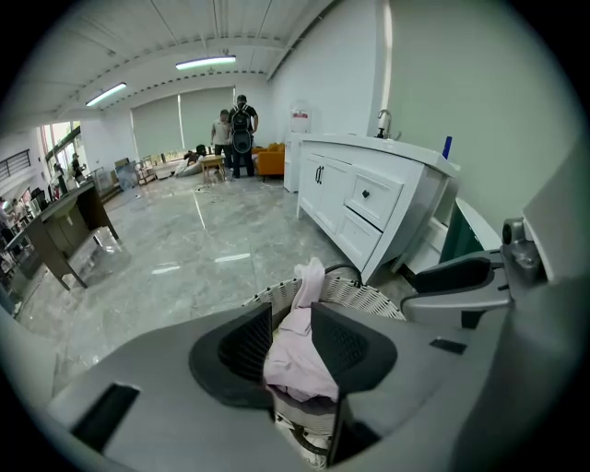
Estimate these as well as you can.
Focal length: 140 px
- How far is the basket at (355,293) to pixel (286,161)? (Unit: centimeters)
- Approximately 209.2 centimeters
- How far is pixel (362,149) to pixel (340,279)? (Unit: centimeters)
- Approximately 58.0 centimeters
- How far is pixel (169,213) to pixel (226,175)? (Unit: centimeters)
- Approximately 183.4 centimeters
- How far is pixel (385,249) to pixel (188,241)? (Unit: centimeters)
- Approximately 141.4 centimeters
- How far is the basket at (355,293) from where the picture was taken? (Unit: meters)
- Approximately 0.382 meters
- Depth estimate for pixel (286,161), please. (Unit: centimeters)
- Approximately 197.8 centimeters
